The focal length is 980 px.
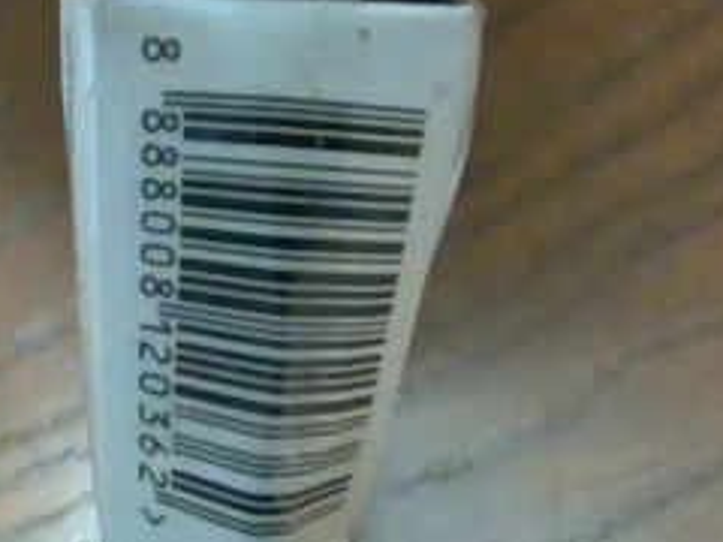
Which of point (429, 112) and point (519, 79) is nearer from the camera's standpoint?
point (429, 112)

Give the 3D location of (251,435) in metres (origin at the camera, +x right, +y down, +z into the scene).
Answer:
(-0.007, 0.010, 0.060)

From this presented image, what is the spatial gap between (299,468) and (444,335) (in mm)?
55

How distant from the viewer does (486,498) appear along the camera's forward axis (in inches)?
4.75

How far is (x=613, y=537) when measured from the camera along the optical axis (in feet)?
0.402

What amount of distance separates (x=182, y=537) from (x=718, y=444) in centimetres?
7.7

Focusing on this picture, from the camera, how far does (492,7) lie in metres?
0.104

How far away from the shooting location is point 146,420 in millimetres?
60

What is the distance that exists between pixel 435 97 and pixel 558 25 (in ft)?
0.172

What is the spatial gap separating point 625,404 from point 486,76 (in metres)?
0.041

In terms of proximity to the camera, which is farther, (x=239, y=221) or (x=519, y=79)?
(x=519, y=79)

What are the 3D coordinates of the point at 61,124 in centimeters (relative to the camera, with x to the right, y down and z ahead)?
(-3.3, -1.6, 10.6)

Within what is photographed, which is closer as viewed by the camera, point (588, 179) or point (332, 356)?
point (332, 356)

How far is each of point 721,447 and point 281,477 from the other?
0.244 feet

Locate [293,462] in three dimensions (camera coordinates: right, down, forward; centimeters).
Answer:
(-0.4, 1.2, 6.1)

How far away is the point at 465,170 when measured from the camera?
109mm

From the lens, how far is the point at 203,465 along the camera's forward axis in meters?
0.060

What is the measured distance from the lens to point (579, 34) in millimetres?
105

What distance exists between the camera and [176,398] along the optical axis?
0.194 ft

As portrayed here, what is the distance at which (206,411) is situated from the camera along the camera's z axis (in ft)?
0.195
